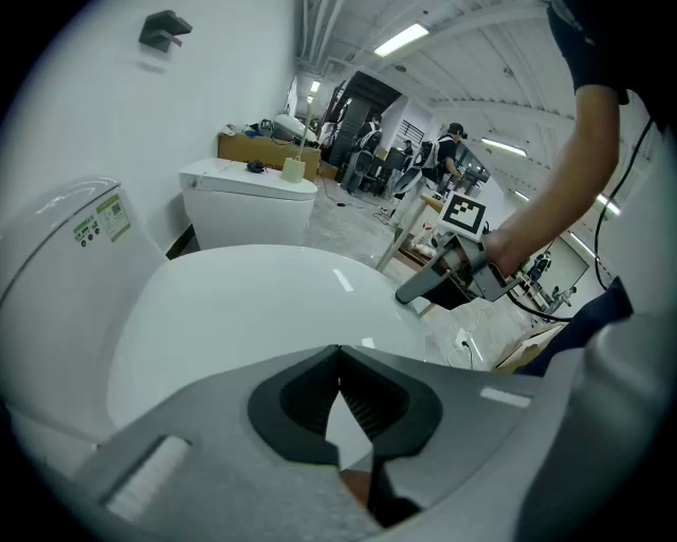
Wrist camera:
Input: Checking: how far is the point at (452, 318) from my camera right now (meters)?
Output: 1.17m
Input: Does the point at (330, 134) fall at a range of less than 2m from the camera? Write 1 for yes and 0 for no.
Output: 0
Input: Quick check: how far is the point at (336, 240) from the point at (452, 318) (meters)?
Output: 1.24m
